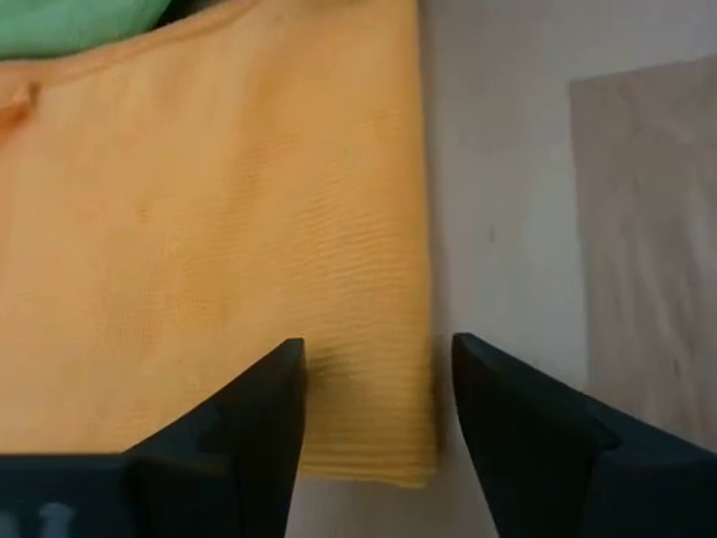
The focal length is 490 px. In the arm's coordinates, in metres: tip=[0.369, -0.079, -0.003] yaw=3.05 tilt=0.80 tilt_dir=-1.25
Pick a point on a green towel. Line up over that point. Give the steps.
Green towel: at (8, 29)
Going straight down, the gripper lands at: (374, 359)
Offset right in the image ≈ -0.147 m
Offset up in the image ≈ 0.145 m
Image right, in the arm's axes = (cos(yaw), sin(yaw)) = (cos(3.05), sin(3.05)) = (-0.996, 0.091)
Image up, in the arm's axes = (-sin(yaw), cos(yaw)) = (-0.091, -0.996)
Move = offset right × image right + offset up × image up = -0.147 × (-0.996, 0.091) + 0.145 × (-0.091, -0.996) = (0.133, -0.158) m
Goal = tip + move = (0.369, -0.079) + (0.133, -0.158) = (0.502, -0.237) m
Distance to move = √(0.133² + (-0.158)²) = 0.207 m
Lined up to begin with (within 0.02 m)? 0.207 ≥ 0.02, so no
